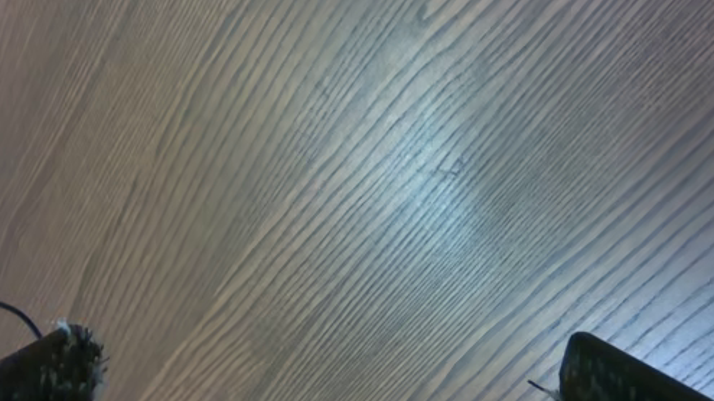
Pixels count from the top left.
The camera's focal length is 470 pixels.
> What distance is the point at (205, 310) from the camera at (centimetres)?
39.6 centimetres
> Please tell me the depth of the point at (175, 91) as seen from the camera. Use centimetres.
36.9 centimetres
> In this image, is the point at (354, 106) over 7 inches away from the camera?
yes
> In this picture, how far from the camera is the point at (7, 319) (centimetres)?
48.5 centimetres
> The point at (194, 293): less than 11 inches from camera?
no
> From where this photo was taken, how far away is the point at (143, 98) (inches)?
15.0 inches
